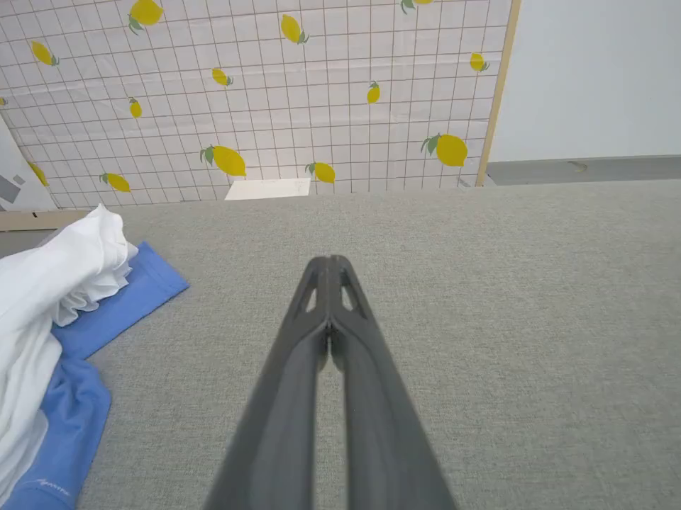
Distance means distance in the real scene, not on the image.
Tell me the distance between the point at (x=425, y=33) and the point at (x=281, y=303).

Approx. 72.3 cm.

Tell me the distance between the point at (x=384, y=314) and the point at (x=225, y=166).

Approx. 78.2 cm.

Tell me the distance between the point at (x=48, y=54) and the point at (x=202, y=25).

Approx. 37.6 cm.

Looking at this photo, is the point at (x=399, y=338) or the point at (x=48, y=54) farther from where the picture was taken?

The point at (x=48, y=54).

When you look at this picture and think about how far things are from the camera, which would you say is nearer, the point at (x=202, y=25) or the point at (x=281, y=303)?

The point at (x=281, y=303).

